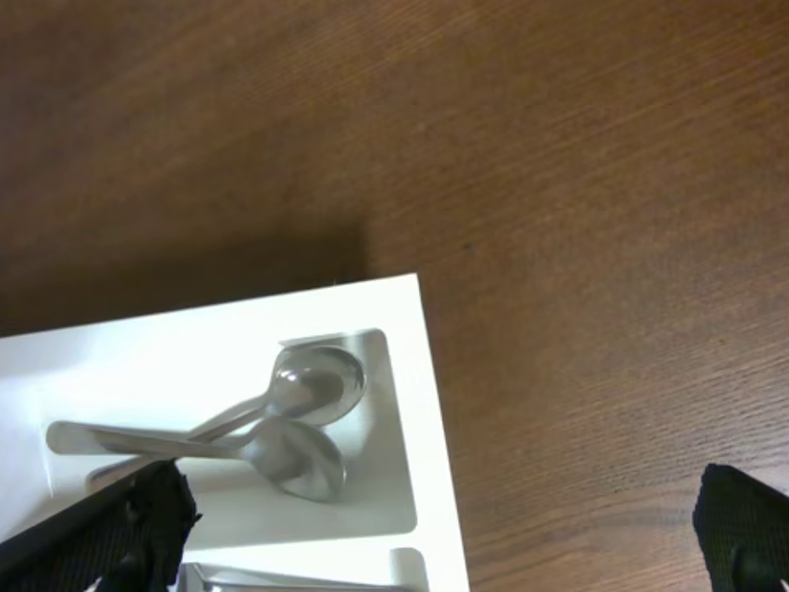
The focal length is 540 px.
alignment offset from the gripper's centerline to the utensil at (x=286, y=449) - 79 millimetres left; 118 millimetres down
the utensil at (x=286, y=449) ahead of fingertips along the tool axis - 146 millimetres
